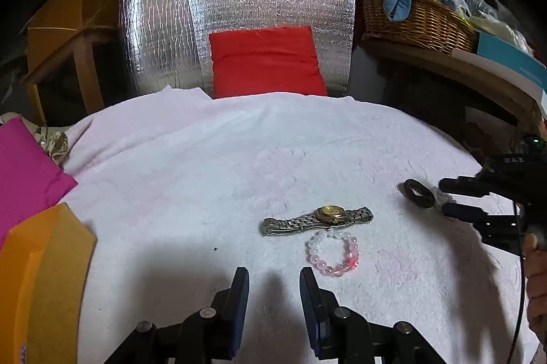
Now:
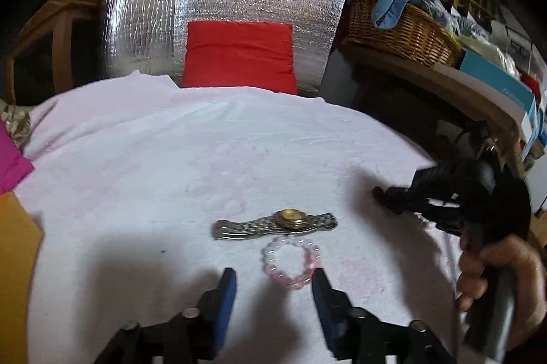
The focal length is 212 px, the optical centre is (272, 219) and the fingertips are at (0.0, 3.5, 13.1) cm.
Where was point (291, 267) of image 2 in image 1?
[332, 257]
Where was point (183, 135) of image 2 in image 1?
[222, 144]
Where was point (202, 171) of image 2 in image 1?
[246, 176]
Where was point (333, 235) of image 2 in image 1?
[369, 227]
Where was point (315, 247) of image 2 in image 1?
[353, 239]
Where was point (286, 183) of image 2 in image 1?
[324, 182]
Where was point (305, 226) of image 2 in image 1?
[344, 220]
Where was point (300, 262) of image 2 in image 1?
[340, 252]
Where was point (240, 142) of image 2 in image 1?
[278, 147]
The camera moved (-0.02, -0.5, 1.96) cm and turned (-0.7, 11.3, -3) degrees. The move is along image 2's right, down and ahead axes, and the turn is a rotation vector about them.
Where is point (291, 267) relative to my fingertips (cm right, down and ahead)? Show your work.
In image 1: (332, 257)
Lens distortion: small
Without the rotation = (332, 257) rotated by (0.7, -11.3, 3) degrees = (287, 255)
Disparity in y = 255 - 267 = -12 px
Pixels from centre = 255 - 219 = 36 px
Depth = (focal length * move down - pixels from centre * move ahead) / disparity = (212 * (-0.5) - 36 * 1.96) / (-12) = (-106 - 70.56) / (-12) = -176.56 / (-12) = 14.7 cm
Right of the camera ≈ 1.4 cm
Down from the camera ≈ 3.5 cm
Offset = (right, down, depth) - fingertips = (1.4, 3.5, 14.7) - (0.0, 3.5, 13.1) = (1.4, 0.0, 1.6) cm
If I closed now, would that point be between the fingertips? no
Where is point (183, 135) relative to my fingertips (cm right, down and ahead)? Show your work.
In image 1: (222, 144)
Lens distortion: too large to triangulate
Depth ≈ 27.7 cm
Right of the camera ≈ -13.2 cm
Down from the camera ≈ -12.5 cm
Offset = (right, down, depth) - fingertips = (-13.2, -12.5, 27.7) - (0.0, 3.5, 13.1) = (-13.2, -16.0, 14.6) cm
If I closed now, would that point be between the fingertips? no
